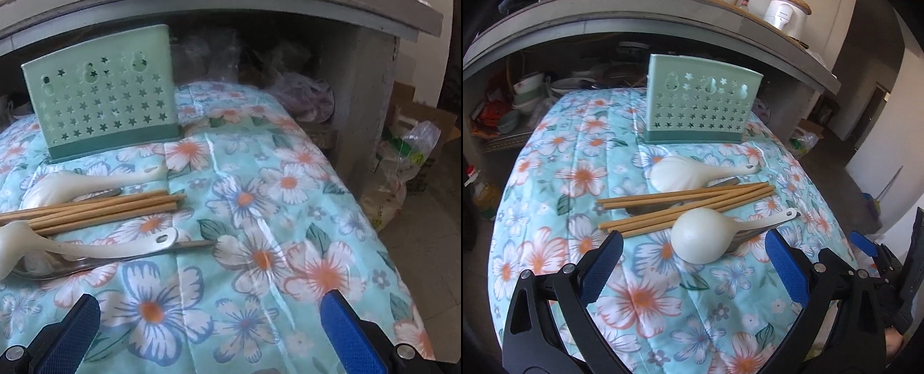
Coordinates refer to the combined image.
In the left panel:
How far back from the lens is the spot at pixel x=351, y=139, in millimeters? approximately 667 mm
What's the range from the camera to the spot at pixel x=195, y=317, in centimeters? approximately 14.8 cm
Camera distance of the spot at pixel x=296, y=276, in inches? approximately 7.2 in
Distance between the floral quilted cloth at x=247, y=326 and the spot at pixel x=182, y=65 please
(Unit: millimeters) approximately 643 mm
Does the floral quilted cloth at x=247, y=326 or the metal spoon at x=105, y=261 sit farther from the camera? the metal spoon
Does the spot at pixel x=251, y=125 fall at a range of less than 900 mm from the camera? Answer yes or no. yes
